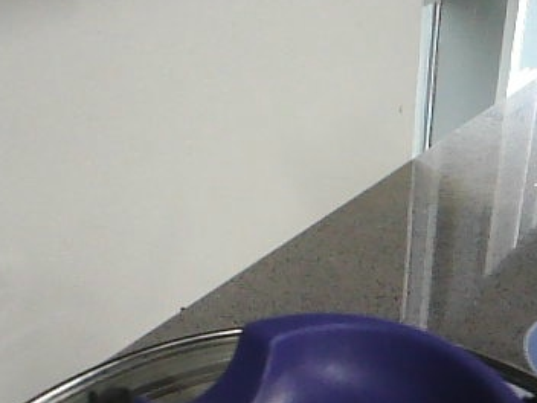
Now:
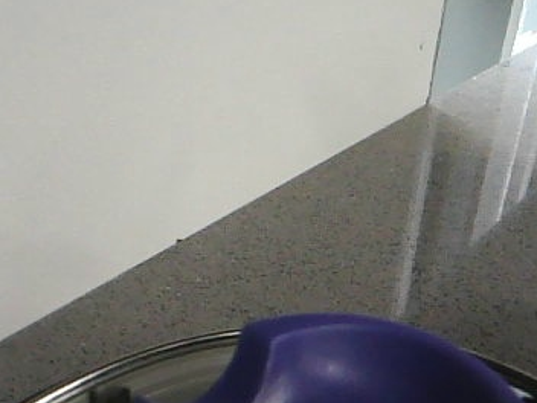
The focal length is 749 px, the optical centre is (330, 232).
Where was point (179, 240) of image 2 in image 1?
[183, 308]
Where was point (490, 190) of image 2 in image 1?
[470, 238]
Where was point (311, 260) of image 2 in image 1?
hidden
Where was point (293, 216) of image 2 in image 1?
[286, 278]
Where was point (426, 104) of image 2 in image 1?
[410, 160]
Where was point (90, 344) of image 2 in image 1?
out of view
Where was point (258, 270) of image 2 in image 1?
hidden
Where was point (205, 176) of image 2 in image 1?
[202, 249]
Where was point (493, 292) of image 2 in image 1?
[470, 335]
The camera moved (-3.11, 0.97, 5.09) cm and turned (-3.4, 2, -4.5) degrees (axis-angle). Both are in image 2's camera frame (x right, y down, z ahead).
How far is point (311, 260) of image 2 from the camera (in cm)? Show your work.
In image 1: hidden, so can't triangulate
Depth: about 50.5 cm
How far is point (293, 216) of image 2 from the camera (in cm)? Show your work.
In image 1: (286, 278)
Lens distortion: small
Corrected for the turn = (286, 278) rotated by (3.4, -2, 4.5) degrees = (258, 229)
Parallax in x = 258 - 293 = -35 px
Pixels from centre = 258 - 330 = -72 px
Depth = (focal length * move right - pixels from centre * move ahead) / parallax = (749 * (-3.11) - (-72) * 5.09) / (-35) = (-2329.39 - (-366.48)) / (-35) = -1962.91 / (-35) = 56.1 cm
